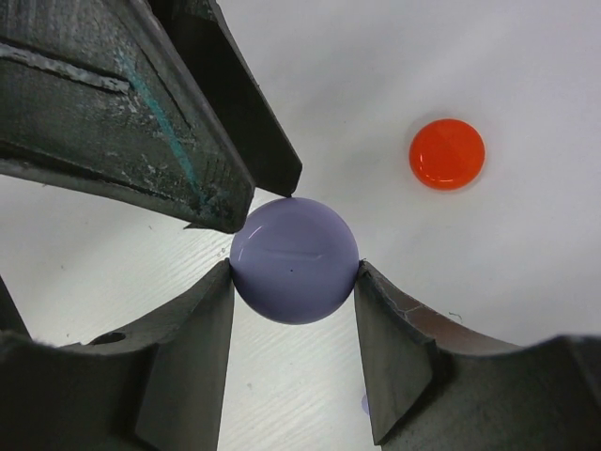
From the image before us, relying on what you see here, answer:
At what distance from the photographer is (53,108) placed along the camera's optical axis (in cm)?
7.7

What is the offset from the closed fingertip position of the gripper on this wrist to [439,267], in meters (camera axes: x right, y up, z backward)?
(0.100, -0.012, -0.108)

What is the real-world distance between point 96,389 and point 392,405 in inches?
2.70

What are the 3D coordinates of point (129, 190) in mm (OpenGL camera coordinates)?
(-38, 8, -81)

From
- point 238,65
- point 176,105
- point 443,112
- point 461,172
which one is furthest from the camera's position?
point 443,112

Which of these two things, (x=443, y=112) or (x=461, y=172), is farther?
(x=443, y=112)

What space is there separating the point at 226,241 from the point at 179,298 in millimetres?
188

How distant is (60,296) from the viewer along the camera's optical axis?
1.035ft

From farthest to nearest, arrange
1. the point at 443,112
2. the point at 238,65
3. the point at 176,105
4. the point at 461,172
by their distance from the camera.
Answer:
the point at 443,112 > the point at 461,172 > the point at 238,65 > the point at 176,105

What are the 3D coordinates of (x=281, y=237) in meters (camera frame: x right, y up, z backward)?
(-0.007, -0.004, -0.130)

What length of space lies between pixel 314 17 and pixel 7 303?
1.194ft

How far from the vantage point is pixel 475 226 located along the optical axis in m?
0.26

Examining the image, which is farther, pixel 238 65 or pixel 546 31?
pixel 546 31

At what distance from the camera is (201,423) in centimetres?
9.2

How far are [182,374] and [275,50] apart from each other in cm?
27.9

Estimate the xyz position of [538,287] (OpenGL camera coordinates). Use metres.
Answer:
(0.160, -0.041, -0.243)

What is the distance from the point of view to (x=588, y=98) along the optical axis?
0.25 m

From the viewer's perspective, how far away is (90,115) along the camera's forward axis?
0.253ft

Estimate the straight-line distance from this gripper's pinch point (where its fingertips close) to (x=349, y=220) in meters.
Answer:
0.13

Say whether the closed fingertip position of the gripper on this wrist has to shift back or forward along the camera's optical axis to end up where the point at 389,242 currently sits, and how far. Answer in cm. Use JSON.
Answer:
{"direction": "forward", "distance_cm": 11.6}

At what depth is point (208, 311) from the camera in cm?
10.0

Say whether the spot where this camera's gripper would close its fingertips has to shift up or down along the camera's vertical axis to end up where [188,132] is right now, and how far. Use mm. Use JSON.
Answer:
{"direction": "up", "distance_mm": 36}

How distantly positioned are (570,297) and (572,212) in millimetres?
56

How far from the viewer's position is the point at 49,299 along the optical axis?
31.7 centimetres

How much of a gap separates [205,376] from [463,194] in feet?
0.73

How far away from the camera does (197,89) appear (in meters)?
0.08
